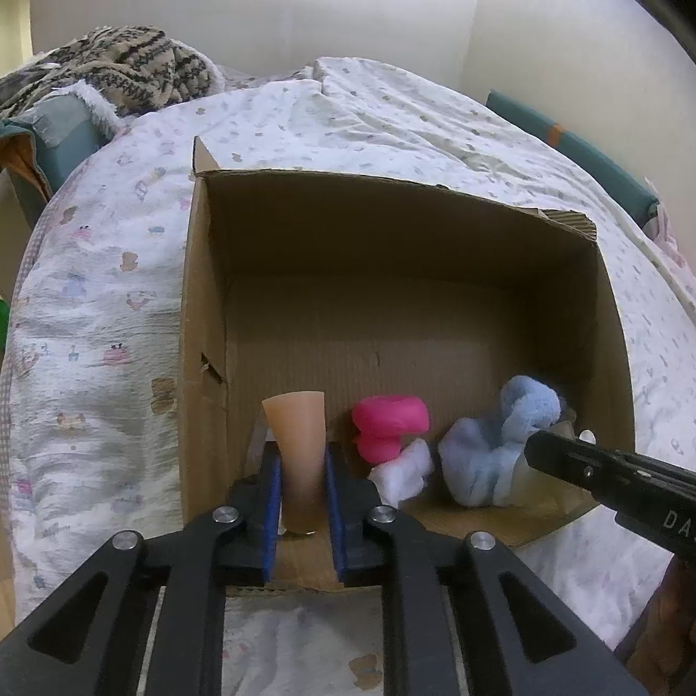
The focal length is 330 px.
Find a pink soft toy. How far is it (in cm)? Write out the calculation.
Location: (382, 419)
Edges: (360, 433), (428, 418)
Span in the image = √((428 − 360)² + (433 − 418)²) = 70 px
True span ≈ 4.2 cm
Distance = focal length × true span / span in the image = 330 × 4.2 / 70 = 19.8 cm
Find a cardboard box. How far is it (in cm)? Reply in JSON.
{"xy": [347, 286], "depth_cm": 23.9}
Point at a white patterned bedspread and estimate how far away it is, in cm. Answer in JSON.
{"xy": [88, 464], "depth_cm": 19.0}
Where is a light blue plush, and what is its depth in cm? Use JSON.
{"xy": [481, 450], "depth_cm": 18.4}
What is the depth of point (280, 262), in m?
0.216
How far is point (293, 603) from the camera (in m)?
0.159
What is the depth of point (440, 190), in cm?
14.5
